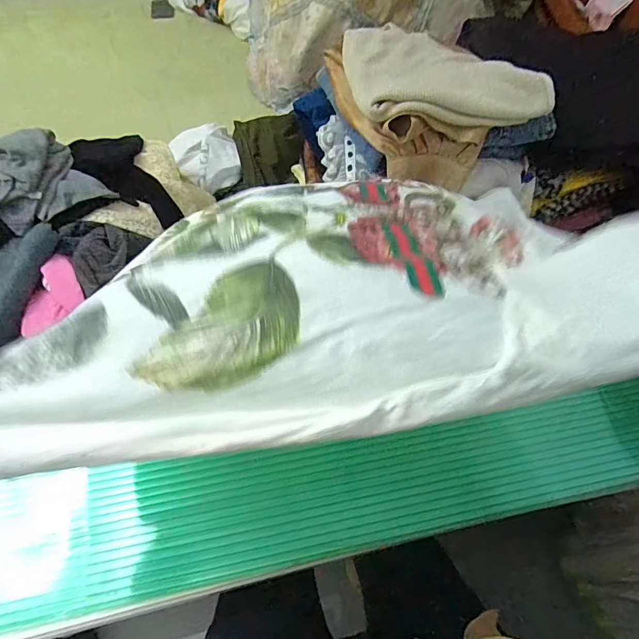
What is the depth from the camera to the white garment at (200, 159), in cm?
90.3
